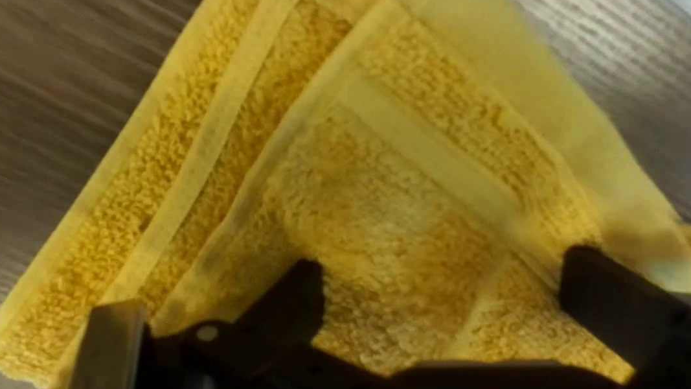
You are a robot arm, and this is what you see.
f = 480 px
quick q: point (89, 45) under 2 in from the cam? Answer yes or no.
no
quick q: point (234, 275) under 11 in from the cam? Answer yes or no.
yes
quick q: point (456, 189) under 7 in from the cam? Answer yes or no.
yes
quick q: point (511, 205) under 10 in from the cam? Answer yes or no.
yes
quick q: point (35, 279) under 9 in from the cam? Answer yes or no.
yes
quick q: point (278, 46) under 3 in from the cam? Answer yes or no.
no
